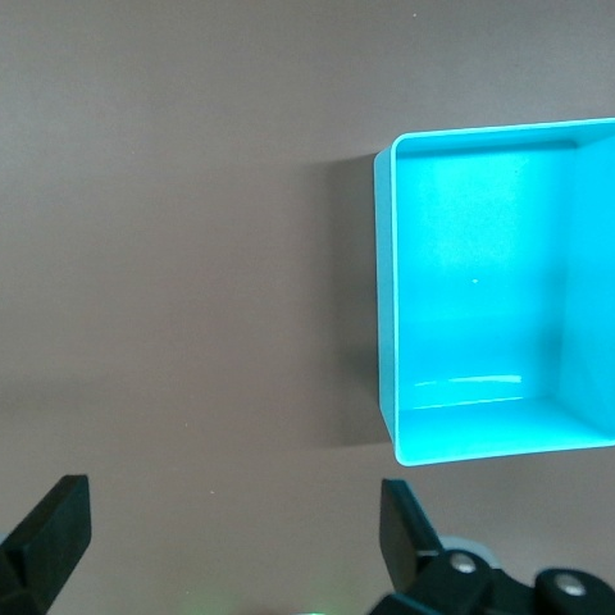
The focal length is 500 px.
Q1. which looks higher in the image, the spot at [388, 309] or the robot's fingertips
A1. the spot at [388, 309]

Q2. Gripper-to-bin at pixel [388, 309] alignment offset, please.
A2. right 13.2 cm / up 2.1 cm

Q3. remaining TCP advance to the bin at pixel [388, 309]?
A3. 34.1 cm

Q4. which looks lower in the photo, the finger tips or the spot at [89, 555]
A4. the spot at [89, 555]

